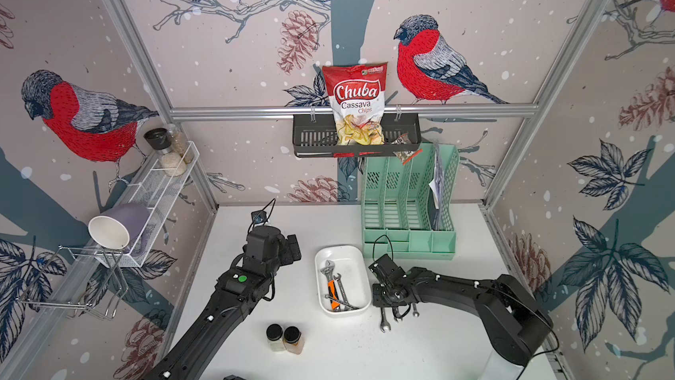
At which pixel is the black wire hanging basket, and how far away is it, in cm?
(314, 134), 96.5 cm
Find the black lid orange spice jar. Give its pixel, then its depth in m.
(293, 342), 0.773 m
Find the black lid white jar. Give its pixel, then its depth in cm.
(159, 138), 79.2 cm
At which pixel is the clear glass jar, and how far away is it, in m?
(179, 142), 0.864 m
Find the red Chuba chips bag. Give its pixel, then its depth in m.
(356, 92), 0.819 m
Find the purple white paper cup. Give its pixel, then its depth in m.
(114, 229), 0.620 m
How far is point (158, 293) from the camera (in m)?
0.918
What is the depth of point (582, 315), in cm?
81.1
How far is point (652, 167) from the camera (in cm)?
62.2
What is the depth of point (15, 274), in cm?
52.6
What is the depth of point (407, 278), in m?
0.690
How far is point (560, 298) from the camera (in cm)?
88.9
